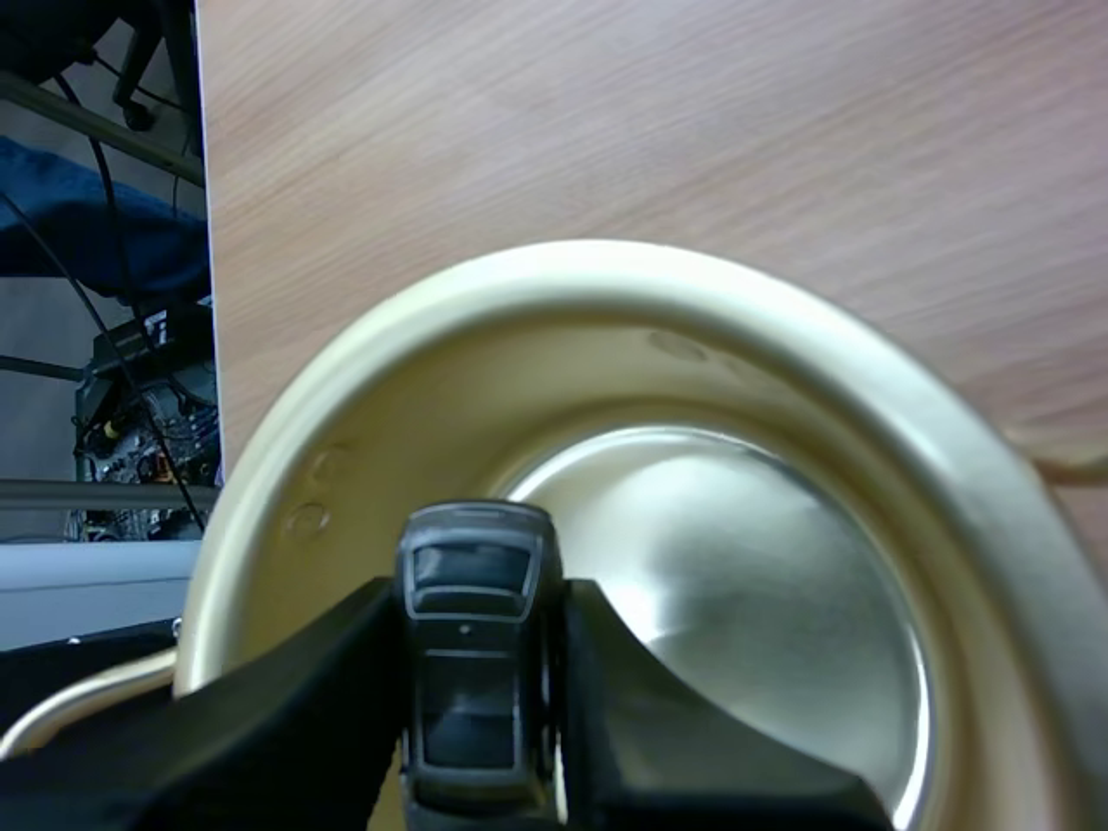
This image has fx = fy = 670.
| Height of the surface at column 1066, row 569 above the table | 6.5 centimetres. |
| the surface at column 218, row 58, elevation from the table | 0.0 centimetres. |
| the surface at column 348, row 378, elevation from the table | 6.7 centimetres. |
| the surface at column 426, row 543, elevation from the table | 7.6 centimetres. |
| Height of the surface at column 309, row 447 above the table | 6.6 centimetres. |
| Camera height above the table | 16.1 centimetres. |
